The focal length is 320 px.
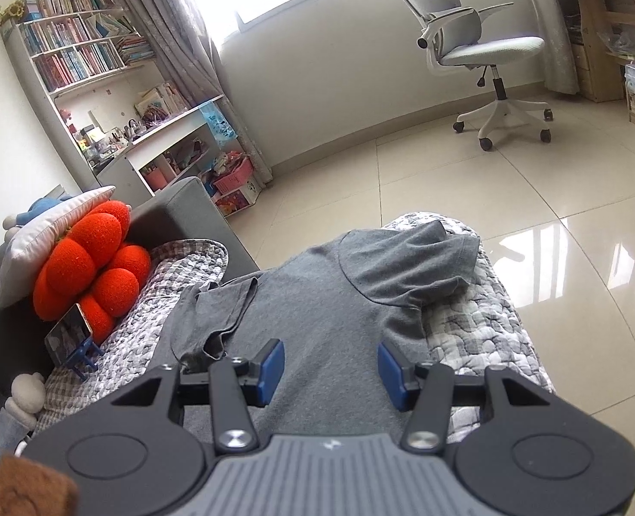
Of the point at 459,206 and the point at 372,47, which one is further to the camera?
the point at 372,47

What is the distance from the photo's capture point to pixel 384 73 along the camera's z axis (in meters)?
1.75

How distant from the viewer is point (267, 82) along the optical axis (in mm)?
1871

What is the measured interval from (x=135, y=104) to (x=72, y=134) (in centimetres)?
73.5

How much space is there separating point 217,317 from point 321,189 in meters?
1.40

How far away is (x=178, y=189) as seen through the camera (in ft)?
2.56

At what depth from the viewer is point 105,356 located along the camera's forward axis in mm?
545

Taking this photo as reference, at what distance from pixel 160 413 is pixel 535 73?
7.811ft

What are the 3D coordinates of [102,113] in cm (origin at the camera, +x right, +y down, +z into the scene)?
(-126.8, -86.0, 142.8)

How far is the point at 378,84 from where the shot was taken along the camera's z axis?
1800 millimetres

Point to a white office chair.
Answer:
(486, 53)

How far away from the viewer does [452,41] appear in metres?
1.18

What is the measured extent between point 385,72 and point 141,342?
1.96m

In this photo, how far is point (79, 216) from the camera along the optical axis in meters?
0.67

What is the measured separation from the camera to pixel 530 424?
5.1 centimetres

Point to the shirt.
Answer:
[327,294]

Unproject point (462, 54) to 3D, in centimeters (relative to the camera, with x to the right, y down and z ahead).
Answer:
(63.5, -92.2, 111.0)

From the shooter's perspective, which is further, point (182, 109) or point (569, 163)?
point (182, 109)
